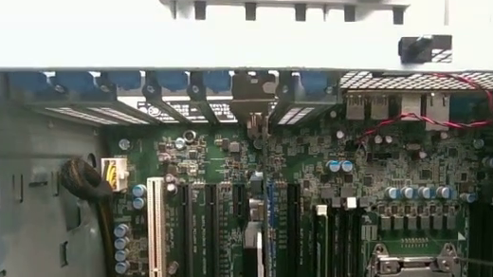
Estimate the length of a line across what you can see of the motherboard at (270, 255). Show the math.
Actual span ≈ 27.1 cm
Edge pixels: (119, 274), (468, 232)
Span in pixels = sqrt((468 - 119)^2 + (274 - 232)^2) = 352 px
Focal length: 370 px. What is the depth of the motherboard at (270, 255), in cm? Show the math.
Distance = focal length * actual span / span in pixels = 370 * 27.1 / 352 = 28.5 cm
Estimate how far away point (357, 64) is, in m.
0.131
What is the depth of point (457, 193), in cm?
28.9
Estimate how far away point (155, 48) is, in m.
0.127
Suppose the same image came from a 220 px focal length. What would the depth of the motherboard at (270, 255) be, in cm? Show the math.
Distance = focal length * actual span / span in pixels = 220 * 27.1 / 352 = 16.9 cm
